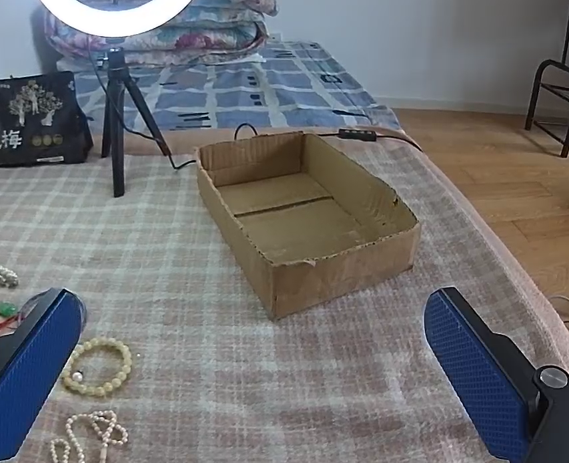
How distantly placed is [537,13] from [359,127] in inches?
68.25

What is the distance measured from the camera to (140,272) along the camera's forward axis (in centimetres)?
40.3

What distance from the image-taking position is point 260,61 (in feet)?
4.160

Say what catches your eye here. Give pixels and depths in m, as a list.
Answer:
- wood floor [561,209]: 1.163 m
- cardboard box [347,262]: 0.352 m

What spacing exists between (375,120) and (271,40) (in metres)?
0.989

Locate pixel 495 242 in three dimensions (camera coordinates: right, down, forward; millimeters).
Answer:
(259, 21, 459)

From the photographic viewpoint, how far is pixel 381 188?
0.452m

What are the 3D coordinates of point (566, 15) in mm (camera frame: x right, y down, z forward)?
(1595, -1092, 1630)

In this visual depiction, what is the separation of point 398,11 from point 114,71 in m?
1.544

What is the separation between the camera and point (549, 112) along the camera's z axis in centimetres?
188.9

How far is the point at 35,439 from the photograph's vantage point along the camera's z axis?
237 mm

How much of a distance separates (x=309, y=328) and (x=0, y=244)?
372 millimetres

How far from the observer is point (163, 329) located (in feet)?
1.133

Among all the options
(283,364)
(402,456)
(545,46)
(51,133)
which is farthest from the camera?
(545,46)

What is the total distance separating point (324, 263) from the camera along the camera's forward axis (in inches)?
13.34

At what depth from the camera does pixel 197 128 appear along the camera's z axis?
0.712 meters

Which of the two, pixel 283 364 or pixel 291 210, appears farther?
pixel 291 210

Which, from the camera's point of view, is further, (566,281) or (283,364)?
(566,281)
